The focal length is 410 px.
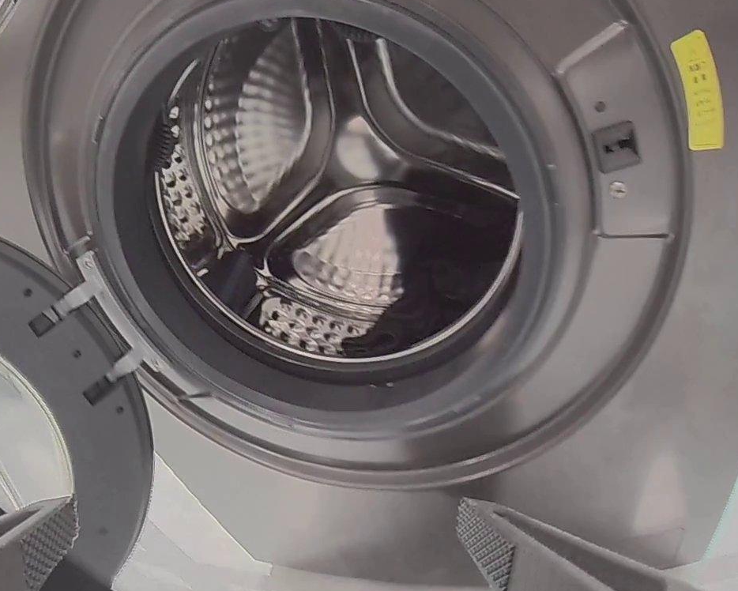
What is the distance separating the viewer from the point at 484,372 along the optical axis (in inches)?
10.72

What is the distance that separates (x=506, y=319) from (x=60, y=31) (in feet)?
1.125

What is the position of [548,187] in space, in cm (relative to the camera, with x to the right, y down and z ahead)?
(9.2, -5.3, 20.5)

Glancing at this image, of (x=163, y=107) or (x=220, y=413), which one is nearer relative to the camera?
(x=163, y=107)

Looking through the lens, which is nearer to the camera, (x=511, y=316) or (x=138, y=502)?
(x=511, y=316)

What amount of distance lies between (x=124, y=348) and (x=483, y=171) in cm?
43.9

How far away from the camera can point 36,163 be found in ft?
0.821

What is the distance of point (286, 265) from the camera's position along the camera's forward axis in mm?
615

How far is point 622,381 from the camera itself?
0.252 meters

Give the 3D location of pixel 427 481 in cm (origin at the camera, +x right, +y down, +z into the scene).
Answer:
(5.5, 15.7, 34.1)

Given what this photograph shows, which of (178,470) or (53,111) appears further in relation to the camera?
(178,470)

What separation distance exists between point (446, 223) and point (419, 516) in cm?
34.3

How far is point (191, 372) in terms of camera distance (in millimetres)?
340

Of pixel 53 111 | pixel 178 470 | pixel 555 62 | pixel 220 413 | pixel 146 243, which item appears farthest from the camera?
pixel 178 470

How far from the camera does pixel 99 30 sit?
7.66 inches

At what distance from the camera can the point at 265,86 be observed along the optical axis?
48.2cm

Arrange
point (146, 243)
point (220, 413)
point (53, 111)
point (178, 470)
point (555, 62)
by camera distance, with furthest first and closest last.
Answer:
point (178, 470)
point (220, 413)
point (146, 243)
point (53, 111)
point (555, 62)

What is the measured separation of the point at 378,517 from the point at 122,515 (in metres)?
0.250

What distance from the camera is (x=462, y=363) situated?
300mm

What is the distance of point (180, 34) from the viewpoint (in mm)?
188

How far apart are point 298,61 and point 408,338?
1.141 feet

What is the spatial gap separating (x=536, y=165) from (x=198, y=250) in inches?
19.09

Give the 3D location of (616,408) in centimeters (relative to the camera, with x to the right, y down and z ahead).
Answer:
(16.9, 7.3, 26.3)
